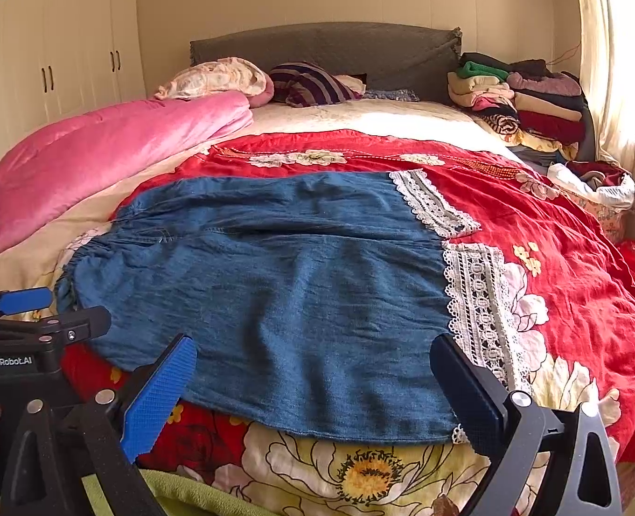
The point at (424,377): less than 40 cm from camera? yes
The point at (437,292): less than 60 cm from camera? yes
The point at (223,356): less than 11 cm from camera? no
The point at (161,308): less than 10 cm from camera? no
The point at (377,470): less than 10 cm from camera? no
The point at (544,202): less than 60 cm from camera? yes
